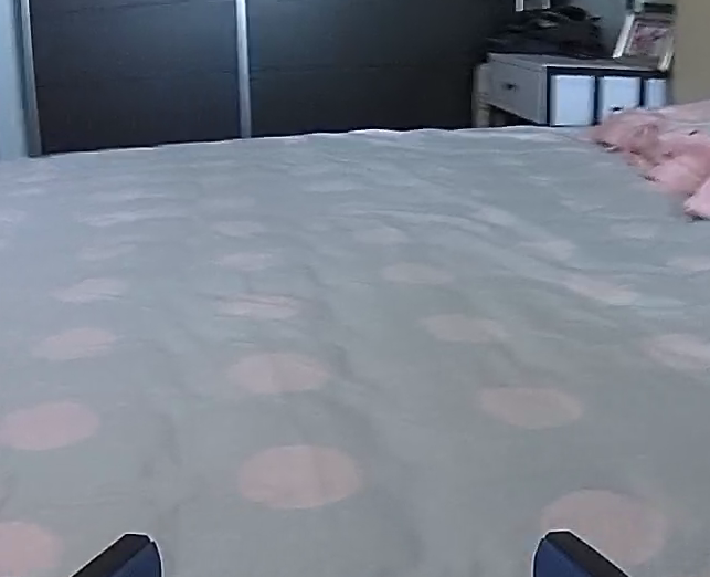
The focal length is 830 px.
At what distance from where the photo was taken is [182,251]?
94.5 cm

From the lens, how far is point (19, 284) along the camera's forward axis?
0.84 m

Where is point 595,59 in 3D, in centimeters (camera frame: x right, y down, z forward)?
(63.8, -61.8, 208.2)

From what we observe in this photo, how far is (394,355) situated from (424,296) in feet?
0.45

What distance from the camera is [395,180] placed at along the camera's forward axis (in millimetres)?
1287

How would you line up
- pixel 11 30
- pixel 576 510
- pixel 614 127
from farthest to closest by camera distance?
pixel 11 30 > pixel 614 127 > pixel 576 510

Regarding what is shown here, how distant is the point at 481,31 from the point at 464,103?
0.25 meters

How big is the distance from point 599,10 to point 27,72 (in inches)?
70.99

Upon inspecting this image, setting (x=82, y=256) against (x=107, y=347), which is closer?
(x=107, y=347)

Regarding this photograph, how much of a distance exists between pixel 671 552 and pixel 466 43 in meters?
2.40

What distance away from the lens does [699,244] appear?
0.95 meters

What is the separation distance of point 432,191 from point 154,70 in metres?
1.58

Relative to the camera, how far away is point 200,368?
2.068 feet

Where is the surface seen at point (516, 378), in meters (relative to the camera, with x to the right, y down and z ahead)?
(0.121, 0.067, 0.609)

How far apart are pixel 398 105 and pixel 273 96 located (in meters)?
0.40

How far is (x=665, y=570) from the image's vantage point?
1.262ft

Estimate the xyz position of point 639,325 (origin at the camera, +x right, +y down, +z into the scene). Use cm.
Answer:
(25.2, 3.0, 70.2)

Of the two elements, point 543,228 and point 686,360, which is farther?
point 543,228

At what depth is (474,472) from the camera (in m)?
0.48

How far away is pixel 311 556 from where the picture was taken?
40.7 cm

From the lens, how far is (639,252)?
91.9cm

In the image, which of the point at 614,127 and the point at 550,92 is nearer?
the point at 614,127

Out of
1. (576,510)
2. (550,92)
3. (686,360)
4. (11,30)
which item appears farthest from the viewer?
(11,30)
